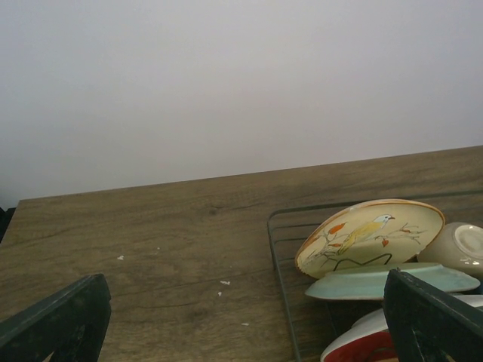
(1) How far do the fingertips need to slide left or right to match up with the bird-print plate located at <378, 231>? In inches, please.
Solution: 7.3 to the right
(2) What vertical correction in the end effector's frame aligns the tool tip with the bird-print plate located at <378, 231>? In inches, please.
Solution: 6.3 down
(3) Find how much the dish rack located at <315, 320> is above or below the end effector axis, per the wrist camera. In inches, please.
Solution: 11.6 down
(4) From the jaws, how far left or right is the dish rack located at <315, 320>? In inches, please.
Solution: 4.1 to the right
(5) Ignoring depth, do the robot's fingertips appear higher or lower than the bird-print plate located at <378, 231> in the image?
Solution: lower
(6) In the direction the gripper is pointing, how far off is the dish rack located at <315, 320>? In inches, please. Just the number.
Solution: 9.3
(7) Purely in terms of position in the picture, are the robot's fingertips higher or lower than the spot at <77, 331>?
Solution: higher
